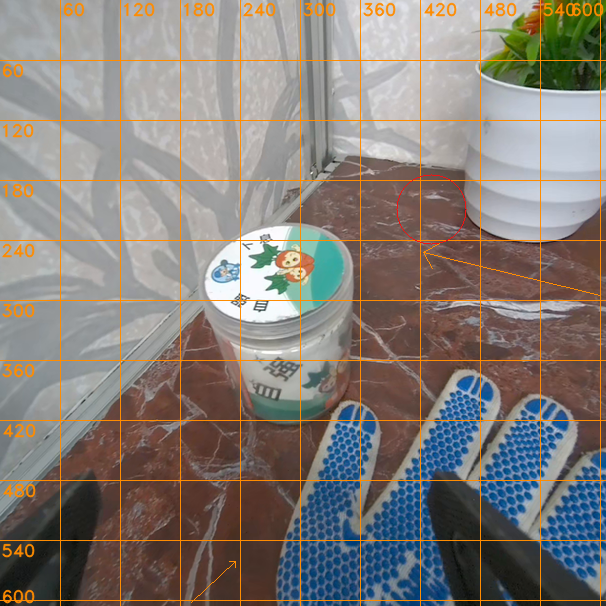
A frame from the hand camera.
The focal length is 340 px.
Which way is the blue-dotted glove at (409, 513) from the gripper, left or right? right
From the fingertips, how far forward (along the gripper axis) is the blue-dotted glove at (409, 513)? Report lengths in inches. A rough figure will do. 2
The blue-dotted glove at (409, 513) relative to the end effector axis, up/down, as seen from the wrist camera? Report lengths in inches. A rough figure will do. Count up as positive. -3
